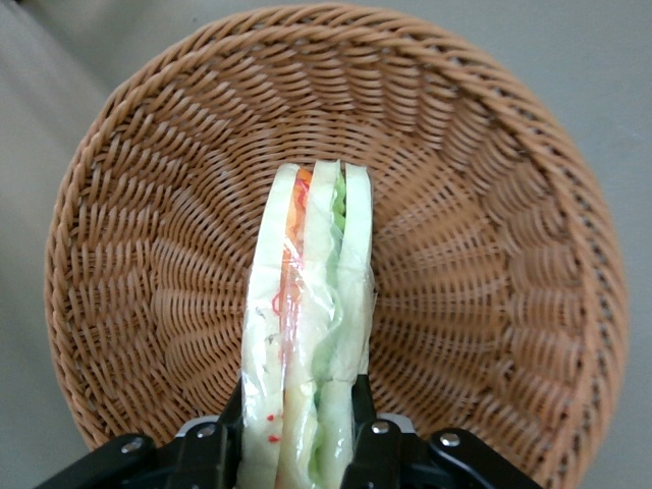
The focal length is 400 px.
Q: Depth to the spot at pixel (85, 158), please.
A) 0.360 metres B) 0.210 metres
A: B
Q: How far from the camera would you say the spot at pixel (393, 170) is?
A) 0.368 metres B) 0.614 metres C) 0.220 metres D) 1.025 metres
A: C
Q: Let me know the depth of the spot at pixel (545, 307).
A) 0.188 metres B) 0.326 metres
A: A
